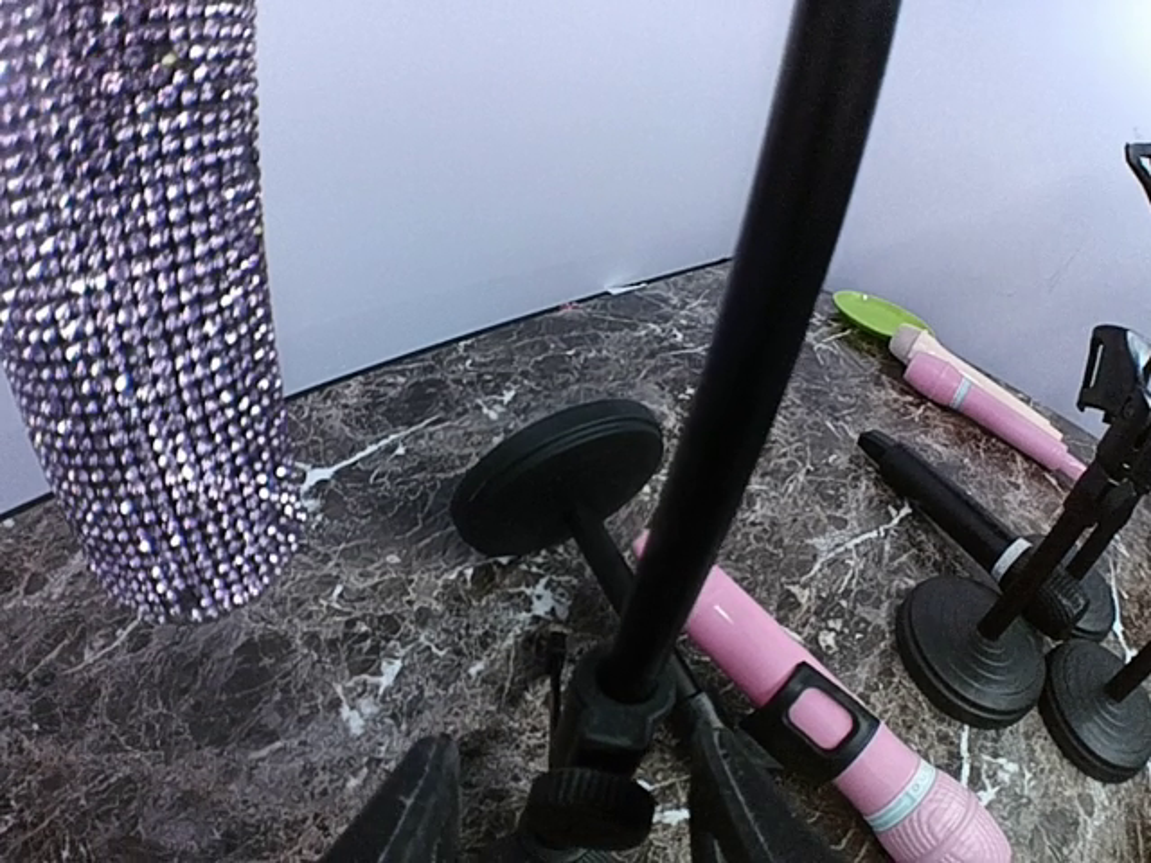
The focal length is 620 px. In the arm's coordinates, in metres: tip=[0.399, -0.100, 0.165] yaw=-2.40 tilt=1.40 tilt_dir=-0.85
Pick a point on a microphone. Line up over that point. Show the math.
Microphone: pixel (921, 813)
Where the gripper would land: (575, 761)
Error right in the picture ~ 0.159 m
Error up in the picture ~ 0.024 m (measured in the arm's xy plane; from this camera angle, the point appears below the landing spot)
Picture right, in the arm's axes = (cos(yaw), sin(yaw)) = (cos(-2.40), sin(-2.40)) = (-0.737, -0.675)
Picture up, in the arm's axes = (-sin(yaw), cos(yaw)) = (0.675, -0.737)
Move = error right * picture right + error up * picture up = 0.159 * (-0.737, -0.675) + 0.024 * (0.675, -0.737) = (-0.101, -0.125) m
New position = tip + move = (0.399, -0.100) + (-0.101, -0.125) = (0.298, -0.225) m
Length of the move = sqrt((-0.101)**2 + (-0.125)**2) = 0.161 m
Lined up already (within 0.02 m)? 0.161 >= 0.02, so no
